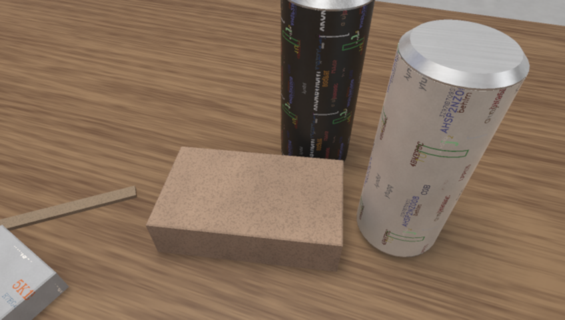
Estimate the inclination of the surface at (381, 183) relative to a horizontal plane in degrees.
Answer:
90
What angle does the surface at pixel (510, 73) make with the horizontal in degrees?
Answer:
44
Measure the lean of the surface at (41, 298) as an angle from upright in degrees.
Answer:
0
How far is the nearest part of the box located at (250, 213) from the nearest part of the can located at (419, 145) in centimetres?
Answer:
1.2
